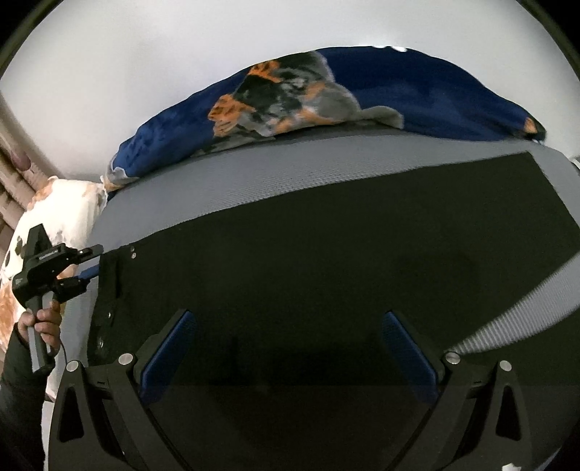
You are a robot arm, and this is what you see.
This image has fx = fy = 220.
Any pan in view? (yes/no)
No
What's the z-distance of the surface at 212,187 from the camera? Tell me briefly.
0.315 metres or so.
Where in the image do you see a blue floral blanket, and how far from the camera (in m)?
326,94, 0.244 metres
